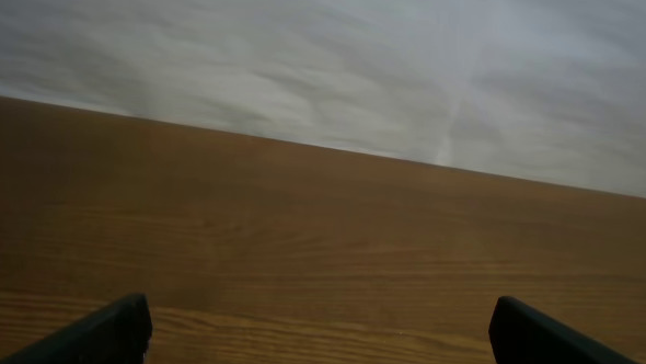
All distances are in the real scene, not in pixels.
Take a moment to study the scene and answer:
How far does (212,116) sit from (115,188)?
0.237m

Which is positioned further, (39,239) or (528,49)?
(528,49)

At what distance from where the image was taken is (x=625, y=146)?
2.193 feet

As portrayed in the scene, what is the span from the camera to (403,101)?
617 mm

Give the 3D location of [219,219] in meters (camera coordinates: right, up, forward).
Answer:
(-0.120, -0.044, 0.409)

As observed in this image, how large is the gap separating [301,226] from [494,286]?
0.228 meters

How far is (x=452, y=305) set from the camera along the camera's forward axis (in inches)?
14.12

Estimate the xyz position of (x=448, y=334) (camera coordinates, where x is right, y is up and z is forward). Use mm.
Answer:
(115, -140, 323)

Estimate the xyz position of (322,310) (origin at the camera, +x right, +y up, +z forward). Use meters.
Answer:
(-0.001, -0.117, 0.322)

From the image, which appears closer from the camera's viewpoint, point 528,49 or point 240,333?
point 240,333

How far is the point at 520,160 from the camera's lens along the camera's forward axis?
26.74 inches

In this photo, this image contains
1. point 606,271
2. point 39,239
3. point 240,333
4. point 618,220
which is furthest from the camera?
point 618,220

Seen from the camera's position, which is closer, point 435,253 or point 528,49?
point 435,253

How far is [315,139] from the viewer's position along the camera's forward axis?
649mm

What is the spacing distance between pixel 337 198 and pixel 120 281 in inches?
11.16

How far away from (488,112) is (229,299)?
541 millimetres

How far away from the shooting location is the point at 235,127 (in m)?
0.632

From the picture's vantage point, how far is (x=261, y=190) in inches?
19.01

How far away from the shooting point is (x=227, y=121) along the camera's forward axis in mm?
626

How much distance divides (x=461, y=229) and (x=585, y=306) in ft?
0.516

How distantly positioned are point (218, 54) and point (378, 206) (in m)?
0.351

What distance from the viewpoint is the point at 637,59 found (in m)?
0.591

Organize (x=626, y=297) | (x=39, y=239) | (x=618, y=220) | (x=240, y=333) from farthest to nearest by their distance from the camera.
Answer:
(x=618, y=220), (x=626, y=297), (x=39, y=239), (x=240, y=333)
